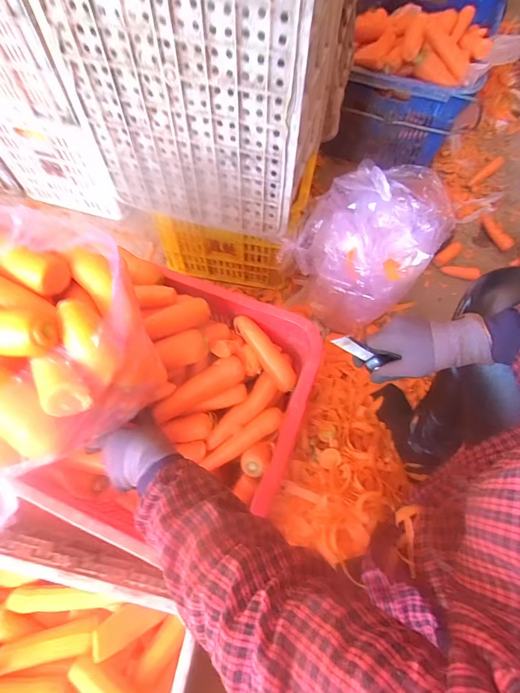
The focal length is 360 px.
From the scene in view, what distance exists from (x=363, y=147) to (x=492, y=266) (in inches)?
21.32

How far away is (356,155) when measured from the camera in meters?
1.184

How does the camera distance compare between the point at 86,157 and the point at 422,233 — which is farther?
the point at 86,157

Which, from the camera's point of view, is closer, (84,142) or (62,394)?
(62,394)

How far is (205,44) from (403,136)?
85.6 cm

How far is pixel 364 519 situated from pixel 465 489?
10.98 inches

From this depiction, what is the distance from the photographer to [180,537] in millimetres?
365

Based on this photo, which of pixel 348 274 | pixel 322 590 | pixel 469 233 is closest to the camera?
pixel 322 590

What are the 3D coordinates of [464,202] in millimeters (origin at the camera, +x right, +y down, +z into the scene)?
(640, -451, 1115)

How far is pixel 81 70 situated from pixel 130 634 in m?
0.837

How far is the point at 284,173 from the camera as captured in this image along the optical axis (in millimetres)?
549

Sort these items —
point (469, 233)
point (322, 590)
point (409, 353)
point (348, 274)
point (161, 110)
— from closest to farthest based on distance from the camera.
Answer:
point (322, 590), point (409, 353), point (161, 110), point (348, 274), point (469, 233)

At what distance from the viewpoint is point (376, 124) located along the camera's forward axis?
1051mm

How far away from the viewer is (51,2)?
1.423 ft

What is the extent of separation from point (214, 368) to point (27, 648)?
1.669ft

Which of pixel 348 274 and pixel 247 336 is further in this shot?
pixel 348 274

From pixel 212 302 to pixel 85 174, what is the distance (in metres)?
0.603

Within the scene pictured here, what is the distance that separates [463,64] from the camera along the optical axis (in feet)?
3.239

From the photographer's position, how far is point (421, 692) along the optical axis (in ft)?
0.631

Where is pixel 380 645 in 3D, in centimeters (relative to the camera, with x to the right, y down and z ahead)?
(7.7, 19.0, 22.7)

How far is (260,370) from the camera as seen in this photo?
0.676 m

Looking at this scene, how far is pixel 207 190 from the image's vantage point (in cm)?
61.3

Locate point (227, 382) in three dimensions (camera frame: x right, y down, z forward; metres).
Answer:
(-0.059, 0.065, 0.648)
